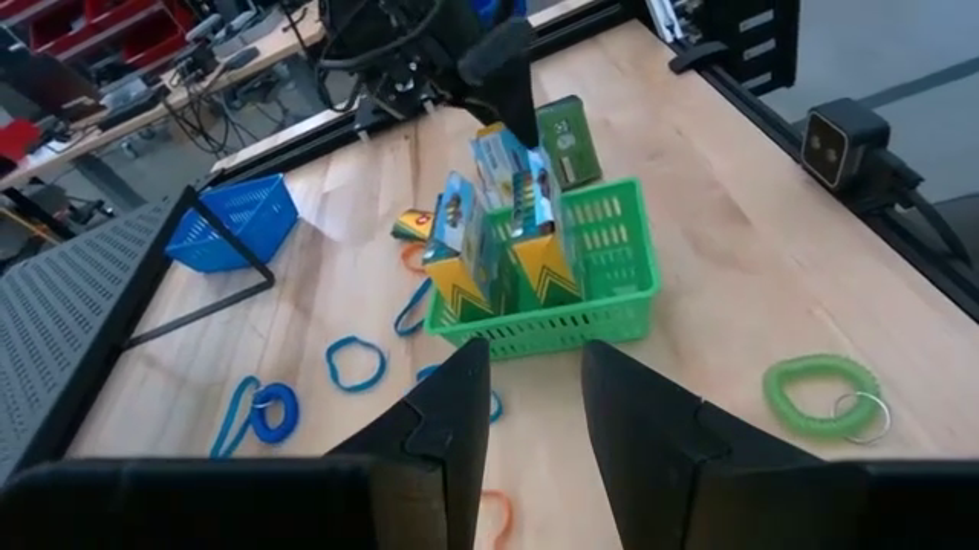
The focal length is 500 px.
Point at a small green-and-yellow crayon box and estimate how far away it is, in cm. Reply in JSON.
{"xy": [542, 242], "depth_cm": 28.6}
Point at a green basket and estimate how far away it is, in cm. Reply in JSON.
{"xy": [603, 207], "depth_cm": 36.6}
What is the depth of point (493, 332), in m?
0.325
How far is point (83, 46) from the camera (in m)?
3.557
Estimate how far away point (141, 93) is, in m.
2.010
